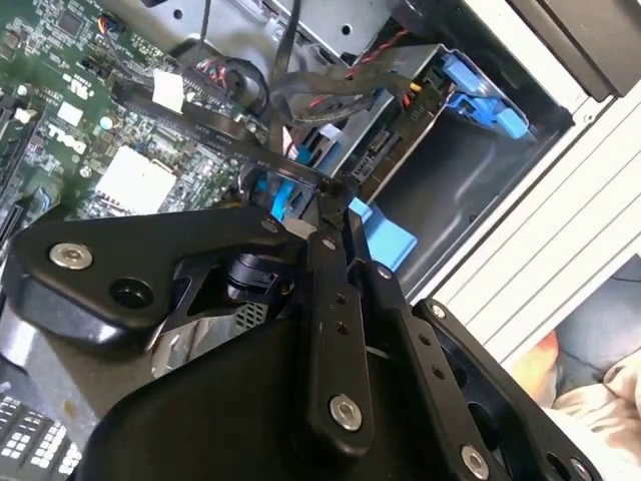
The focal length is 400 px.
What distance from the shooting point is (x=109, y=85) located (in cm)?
27.1

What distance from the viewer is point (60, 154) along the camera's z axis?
28.5 centimetres

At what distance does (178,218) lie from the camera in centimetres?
9.3

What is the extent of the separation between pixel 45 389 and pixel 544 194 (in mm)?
409

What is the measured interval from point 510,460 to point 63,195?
328mm

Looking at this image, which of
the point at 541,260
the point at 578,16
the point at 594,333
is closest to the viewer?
the point at 578,16

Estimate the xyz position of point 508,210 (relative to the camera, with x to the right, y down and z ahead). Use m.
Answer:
(0.088, -0.014, 0.184)

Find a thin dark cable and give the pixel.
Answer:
(215, 124)

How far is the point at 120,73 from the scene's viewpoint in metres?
0.27

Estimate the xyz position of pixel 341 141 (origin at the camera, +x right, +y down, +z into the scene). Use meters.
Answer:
(0.011, -0.052, 0.209)

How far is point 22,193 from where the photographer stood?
0.957ft

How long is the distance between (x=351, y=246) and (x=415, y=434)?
0.234ft

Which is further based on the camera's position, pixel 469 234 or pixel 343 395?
pixel 469 234

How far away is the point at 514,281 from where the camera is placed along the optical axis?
41.3 cm

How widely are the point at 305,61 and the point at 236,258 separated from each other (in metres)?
0.24

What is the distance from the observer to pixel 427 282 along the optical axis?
0.20 meters

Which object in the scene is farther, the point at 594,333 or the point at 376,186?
the point at 594,333

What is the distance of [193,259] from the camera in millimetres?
87
